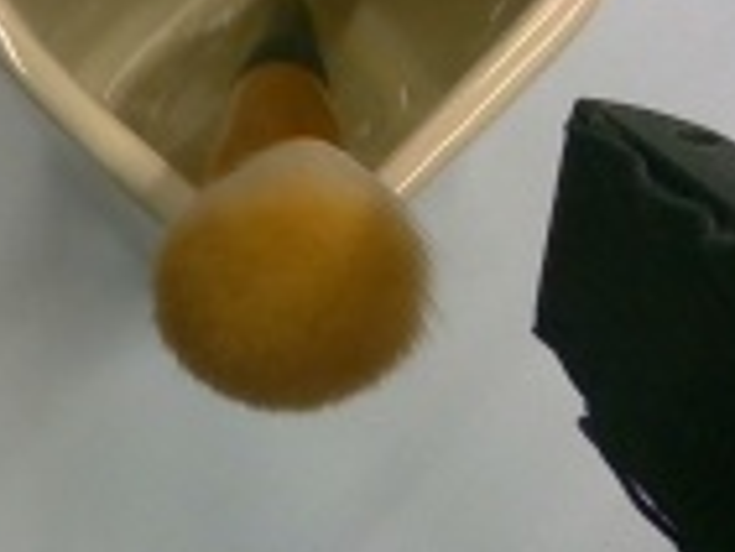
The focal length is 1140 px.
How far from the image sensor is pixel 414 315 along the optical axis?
4.87 inches

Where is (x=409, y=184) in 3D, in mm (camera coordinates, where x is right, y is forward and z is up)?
(5, 168, 13)

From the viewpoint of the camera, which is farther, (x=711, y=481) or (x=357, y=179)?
(x=357, y=179)

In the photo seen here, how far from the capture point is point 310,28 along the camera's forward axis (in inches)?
10.88

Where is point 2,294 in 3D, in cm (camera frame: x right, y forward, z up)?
(-8.6, 26.3, -0.5)

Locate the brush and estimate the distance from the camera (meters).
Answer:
[284, 257], 0.116 meters

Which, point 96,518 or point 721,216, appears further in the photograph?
point 96,518

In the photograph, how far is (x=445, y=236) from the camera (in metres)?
0.28

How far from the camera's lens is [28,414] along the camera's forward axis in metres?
0.26

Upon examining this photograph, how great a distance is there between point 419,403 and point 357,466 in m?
0.02

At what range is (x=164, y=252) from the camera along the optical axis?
0.411 feet

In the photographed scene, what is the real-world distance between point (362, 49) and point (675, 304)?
7.51 inches

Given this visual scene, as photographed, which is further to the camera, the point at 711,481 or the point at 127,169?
the point at 127,169

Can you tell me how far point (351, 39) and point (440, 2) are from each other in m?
0.04

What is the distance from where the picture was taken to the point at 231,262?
117mm

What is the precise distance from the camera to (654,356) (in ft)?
0.31

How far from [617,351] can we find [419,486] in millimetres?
176

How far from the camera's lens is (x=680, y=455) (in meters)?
0.09
